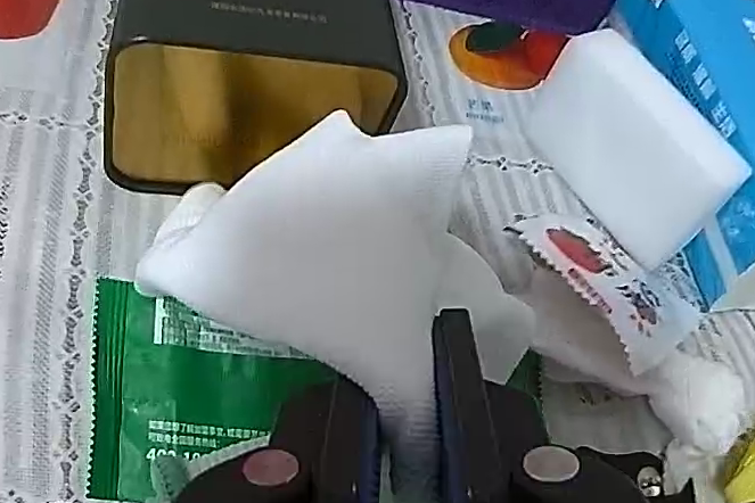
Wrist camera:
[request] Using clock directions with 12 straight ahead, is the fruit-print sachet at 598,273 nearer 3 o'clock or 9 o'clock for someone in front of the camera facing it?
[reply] 9 o'clock
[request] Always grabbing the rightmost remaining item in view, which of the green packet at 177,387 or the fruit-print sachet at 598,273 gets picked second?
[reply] The green packet
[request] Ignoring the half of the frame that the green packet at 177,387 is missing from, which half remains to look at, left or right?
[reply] Left
